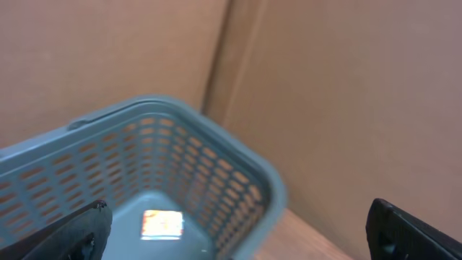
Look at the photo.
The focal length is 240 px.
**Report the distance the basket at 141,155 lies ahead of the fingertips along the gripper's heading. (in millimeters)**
319 mm

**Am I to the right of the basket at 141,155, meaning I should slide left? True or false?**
True

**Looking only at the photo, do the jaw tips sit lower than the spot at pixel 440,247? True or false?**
False

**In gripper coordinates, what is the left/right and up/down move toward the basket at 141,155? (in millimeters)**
176 mm left; 174 mm down

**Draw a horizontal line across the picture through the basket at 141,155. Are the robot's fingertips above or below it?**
Below

